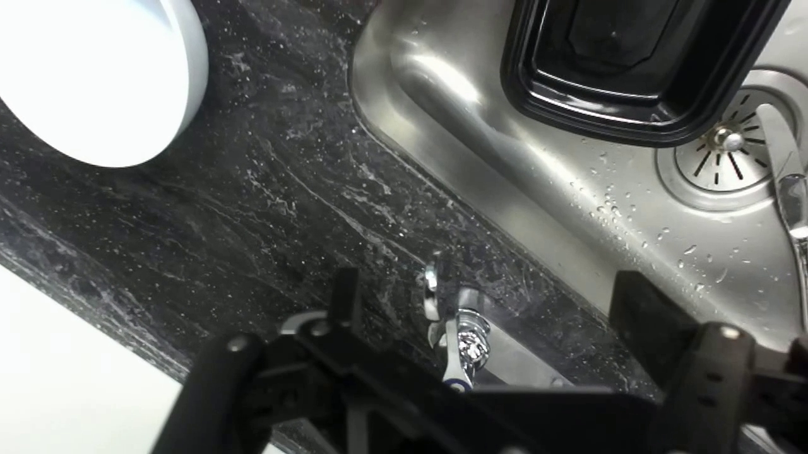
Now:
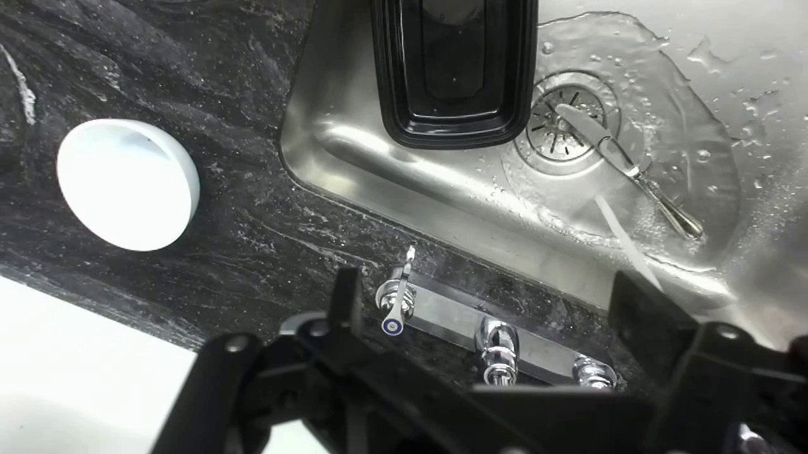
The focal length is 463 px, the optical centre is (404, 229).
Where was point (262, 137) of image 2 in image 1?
[331, 31]
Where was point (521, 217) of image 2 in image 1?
[626, 250]
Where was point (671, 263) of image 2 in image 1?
hidden
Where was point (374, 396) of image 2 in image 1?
on the gripper
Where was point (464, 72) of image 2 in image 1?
[632, 28]
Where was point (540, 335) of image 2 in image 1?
hidden
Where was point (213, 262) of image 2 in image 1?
[197, 205]
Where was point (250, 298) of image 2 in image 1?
[241, 274]
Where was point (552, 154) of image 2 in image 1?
[695, 177]
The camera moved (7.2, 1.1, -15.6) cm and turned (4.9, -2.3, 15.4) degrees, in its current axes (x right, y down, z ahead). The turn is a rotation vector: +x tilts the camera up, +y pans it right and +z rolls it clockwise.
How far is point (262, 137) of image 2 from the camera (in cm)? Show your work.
Match in image 1: (331, 31)
Lens distortion: small
Corrected for the turn = (331, 31) rotated by (-4.9, 2.3, -15.4) degrees = (309, 100)
Shift in x = 309 − 262 = 47 px
Pixels from centre = 309 − 404 = -95 px
Depth = (focal length × move right − pixels from centre × move ahead) / shift = (463 × 7.2 − (-95) × (-15.6)) / 47 = (3333.6 − 1482) / 47 = 1851.6 / 47 = 39.4 cm
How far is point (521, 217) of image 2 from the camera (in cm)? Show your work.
Match in image 1: (626, 250)
Lens distortion: small
Corrected for the turn = (626, 250) rotated by (-4.9, 2.3, -15.4) degrees = (652, 226)
Shift in x = 652 − 521 = 131 px
Pixels from centre = 652 − 404 = 248 px
Depth = (focal length × move right − pixels from centre × move ahead) / shift = (463 × 7.2 − 248 × (-15.6)) / 131 = (3333.6 − (-3868.8)) / 131 = 7202.4 / 131 = 55.0 cm
